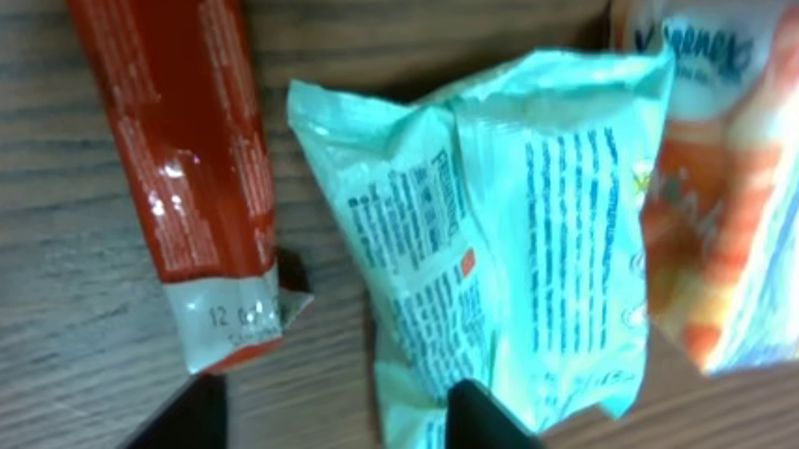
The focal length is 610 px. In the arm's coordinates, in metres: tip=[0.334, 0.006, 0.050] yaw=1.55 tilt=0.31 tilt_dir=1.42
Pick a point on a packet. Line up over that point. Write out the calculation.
Packet: pixel (483, 180)
Where the gripper would land: (282, 269)
Offset right in the picture ~ 0.039 m
Offset up in the picture ~ 0.022 m
Picture right, in the arm's axes = (cos(yaw), sin(yaw)) = (cos(1.55), sin(1.55)) = (0.021, 1.000)
Picture up, in the arm's axes = (-sin(yaw), cos(yaw)) = (-1.000, 0.021)
Move = offset right * picture right + offset up * picture up = 0.039 * (0.021, 1.000) + 0.022 * (-1.000, 0.021) = (-0.021, 0.039) m
Target = tip + move = (0.334, 0.006) + (-0.021, 0.039) = (0.313, 0.045) m
Length of the move = sqrt((-0.021)**2 + 0.039**2) = 0.044 m
Lined up already (within 0.02 m)? 0.044 >= 0.02, so no
